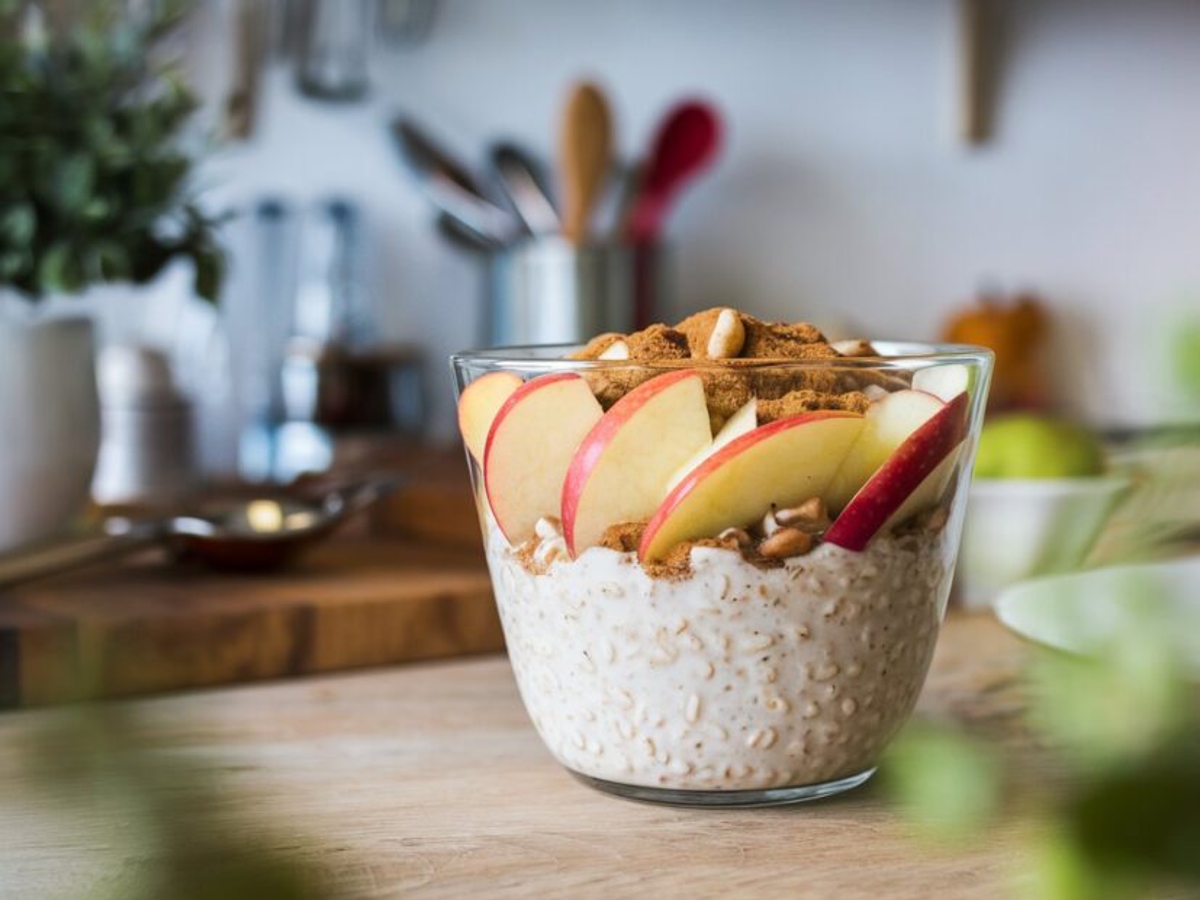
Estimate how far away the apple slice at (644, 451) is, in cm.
44.2
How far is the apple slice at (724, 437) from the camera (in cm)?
44.0
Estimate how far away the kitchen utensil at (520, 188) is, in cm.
168.7
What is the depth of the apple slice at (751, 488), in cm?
43.8
